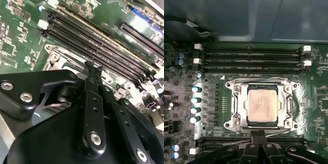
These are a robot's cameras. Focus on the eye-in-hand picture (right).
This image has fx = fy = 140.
The z-distance from the camera to the cpu cover at (x=238, y=102) is 18.4 centimeters.
The spot at (x=306, y=29) has a depth from the camera of 16.2 centimeters.
The estimated depth of the spot at (x=201, y=90) from the camera is 19.1 centimeters.
The depth of the thin silvery lever rod at (x=279, y=132) is 18.1 centimeters.
In this image, the depth of the spot at (x=195, y=40) is roughly 19.8 centimeters.
From the viewpoint of this photo, the spot at (x=280, y=112) is 18.0 centimeters away.
The spot at (x=280, y=112) lies at a distance from the cpu cover at (x=238, y=102) of about 5.7 centimeters.
The z-distance from the camera to the spot at (x=235, y=79) is 19.2 centimeters.
